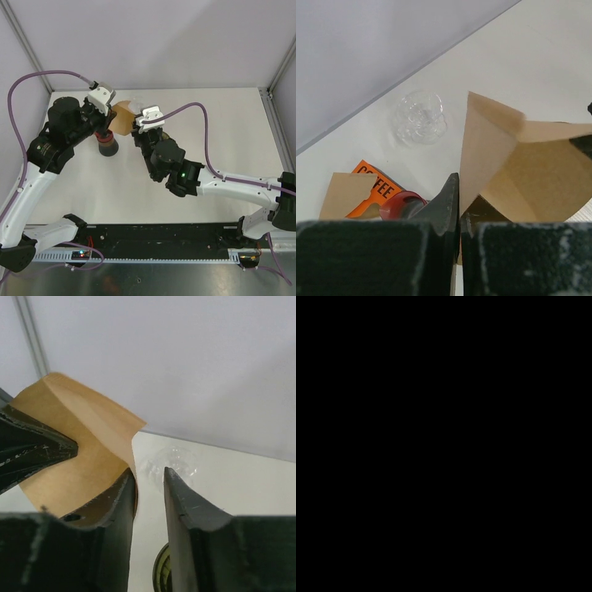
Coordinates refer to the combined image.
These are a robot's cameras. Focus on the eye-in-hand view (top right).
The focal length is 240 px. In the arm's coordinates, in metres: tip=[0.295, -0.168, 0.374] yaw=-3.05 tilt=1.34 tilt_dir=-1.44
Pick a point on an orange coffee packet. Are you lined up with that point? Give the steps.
Orange coffee packet: at (379, 180)
Going straight down, the gripper lands at: (493, 239)
Error right in the image ≈ -0.223 m
Error up in the image ≈ 0.115 m
Image right, in the arm's axes = (cos(yaw), sin(yaw)) = (cos(-3.05), sin(-3.05)) = (-0.996, -0.091)
Image up, in the arm's axes = (-sin(yaw), cos(yaw)) = (0.091, -0.996)
Move = error right × image right + error up × image up = -0.223 × (-0.996, -0.091) + 0.115 × (0.091, -0.996) = (0.233, -0.094) m
Goal = tip + move = (0.295, -0.168) + (0.233, -0.094) = (0.528, -0.262) m
Length of the move = √(0.233² + (-0.094)²) = 0.251 m
Lined up (within 0.02 m)? 0.251 ≥ 0.02, so no
